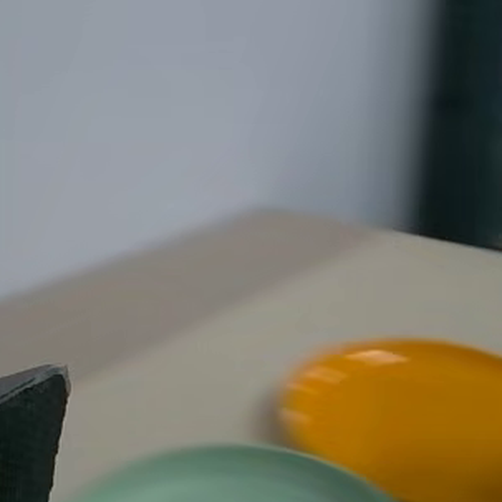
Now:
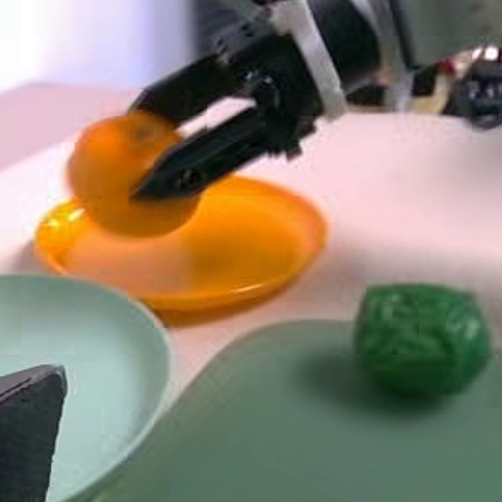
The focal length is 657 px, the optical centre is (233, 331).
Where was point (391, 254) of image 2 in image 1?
out of view
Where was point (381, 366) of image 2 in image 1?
out of view
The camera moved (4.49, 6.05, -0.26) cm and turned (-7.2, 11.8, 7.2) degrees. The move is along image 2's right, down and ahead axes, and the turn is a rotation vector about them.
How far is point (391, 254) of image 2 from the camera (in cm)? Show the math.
Same point in image 1: out of view, so can't triangulate
Depth ≈ 43.2 cm
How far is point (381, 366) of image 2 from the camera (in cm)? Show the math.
Same point in image 1: out of view, so can't triangulate
Depth ≈ 30.0 cm
